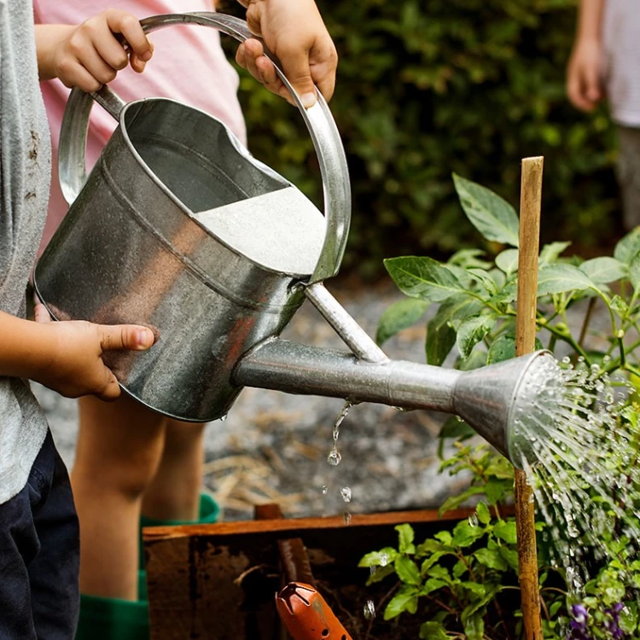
**Say whether the watering can arched handle at (311,119) sits closer to the lens than the spot at (626,512) does.**
Yes.

**Can you tell how far the garden tool at (230,269) is from the camera? Answer in feet.**
4

**does the camera sit more than 3 feet from the watering can spout**
Yes.

